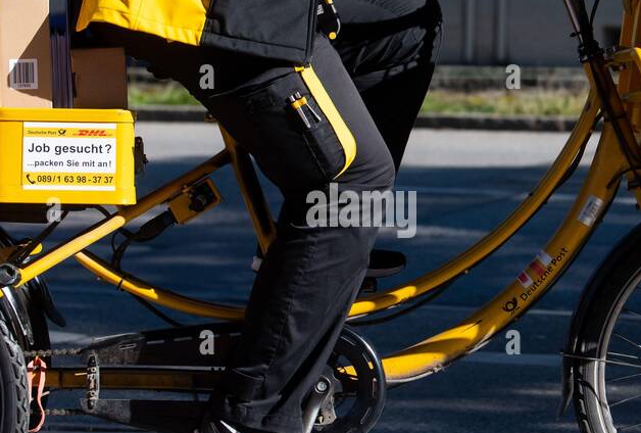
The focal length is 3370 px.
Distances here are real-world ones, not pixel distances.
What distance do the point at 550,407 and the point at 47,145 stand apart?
440 centimetres

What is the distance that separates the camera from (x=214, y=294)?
52.1 ft

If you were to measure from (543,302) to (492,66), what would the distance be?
3441cm

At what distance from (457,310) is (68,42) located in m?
7.48

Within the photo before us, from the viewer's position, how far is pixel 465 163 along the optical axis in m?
27.2

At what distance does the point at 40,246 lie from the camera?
309 inches

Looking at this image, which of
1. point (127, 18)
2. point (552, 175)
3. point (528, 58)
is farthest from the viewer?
point (528, 58)

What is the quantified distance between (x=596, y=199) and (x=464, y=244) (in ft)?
36.1

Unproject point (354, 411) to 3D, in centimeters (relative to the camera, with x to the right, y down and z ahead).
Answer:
(8, 44, 765)

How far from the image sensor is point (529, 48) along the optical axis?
5488 centimetres

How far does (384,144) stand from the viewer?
7.46 metres

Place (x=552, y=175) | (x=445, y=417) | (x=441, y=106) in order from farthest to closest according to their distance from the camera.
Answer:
(x=441, y=106) > (x=445, y=417) > (x=552, y=175)

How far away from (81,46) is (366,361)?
962 millimetres

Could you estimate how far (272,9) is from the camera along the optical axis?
22.8 ft

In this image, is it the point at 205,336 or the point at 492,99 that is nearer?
the point at 205,336

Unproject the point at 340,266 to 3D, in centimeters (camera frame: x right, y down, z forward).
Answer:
(4, 11, 737)

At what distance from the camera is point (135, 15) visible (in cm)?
683

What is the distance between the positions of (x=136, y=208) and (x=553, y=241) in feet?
3.44

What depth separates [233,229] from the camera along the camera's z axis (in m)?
20.2

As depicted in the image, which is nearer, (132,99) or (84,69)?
(84,69)

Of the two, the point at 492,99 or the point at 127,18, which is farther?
the point at 492,99

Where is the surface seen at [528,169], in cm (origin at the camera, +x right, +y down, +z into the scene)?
(164, -37, 2657)

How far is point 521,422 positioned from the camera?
36.0 ft
